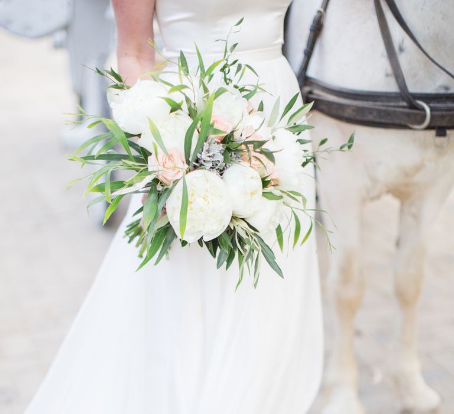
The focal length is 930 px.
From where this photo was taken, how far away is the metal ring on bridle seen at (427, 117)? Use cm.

Looks like 182.9cm.

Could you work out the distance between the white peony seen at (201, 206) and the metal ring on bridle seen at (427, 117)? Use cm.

60.3cm

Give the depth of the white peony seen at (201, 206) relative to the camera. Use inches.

I'd estimate 57.1in.

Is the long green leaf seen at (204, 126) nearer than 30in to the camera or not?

no

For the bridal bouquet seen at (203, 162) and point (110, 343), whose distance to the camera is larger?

Point (110, 343), I'd say.

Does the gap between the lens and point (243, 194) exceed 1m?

yes

